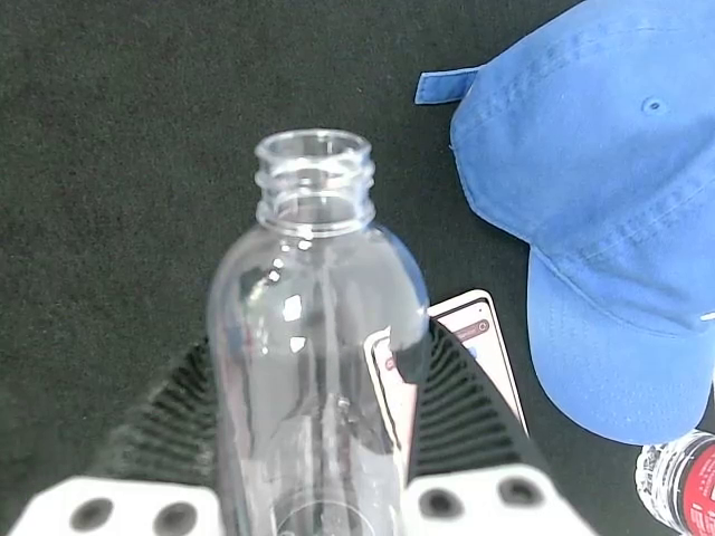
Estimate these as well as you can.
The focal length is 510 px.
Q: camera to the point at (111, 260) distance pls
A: approx. 219 millimeters
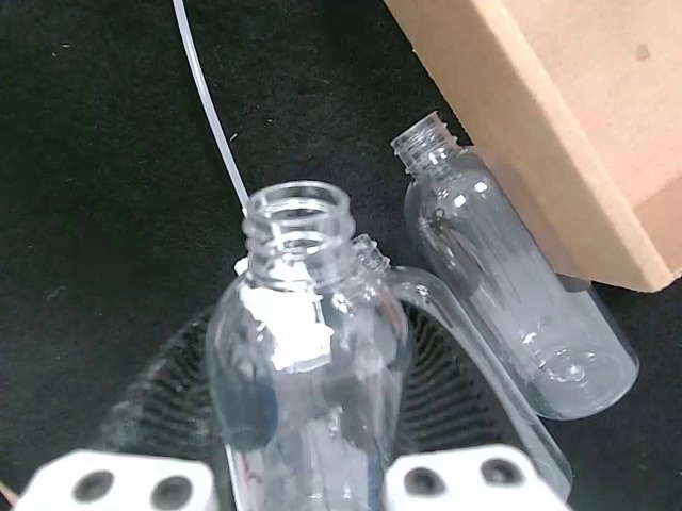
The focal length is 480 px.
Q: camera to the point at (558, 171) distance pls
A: approx. 135 millimeters
